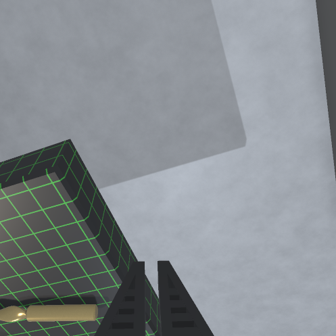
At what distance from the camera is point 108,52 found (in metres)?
0.733

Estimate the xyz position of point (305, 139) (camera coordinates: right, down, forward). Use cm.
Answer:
(32.8, -7.0, 85.4)

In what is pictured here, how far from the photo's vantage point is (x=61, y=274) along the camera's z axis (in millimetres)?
194

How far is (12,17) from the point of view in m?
0.690

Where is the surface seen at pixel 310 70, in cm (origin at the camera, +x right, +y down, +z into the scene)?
(30.5, -20.9, 76.5)

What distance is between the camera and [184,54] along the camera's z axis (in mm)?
739

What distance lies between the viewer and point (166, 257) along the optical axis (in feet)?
3.520

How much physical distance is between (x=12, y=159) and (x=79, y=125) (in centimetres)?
66.4

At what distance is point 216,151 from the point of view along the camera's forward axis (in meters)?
0.869

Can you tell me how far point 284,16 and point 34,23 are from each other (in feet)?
1.665

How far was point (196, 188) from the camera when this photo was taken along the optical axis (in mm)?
932

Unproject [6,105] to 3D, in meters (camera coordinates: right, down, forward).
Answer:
(-0.386, -0.150, 0.793)

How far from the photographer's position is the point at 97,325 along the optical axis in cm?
22.0

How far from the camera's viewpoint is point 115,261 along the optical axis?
191 millimetres
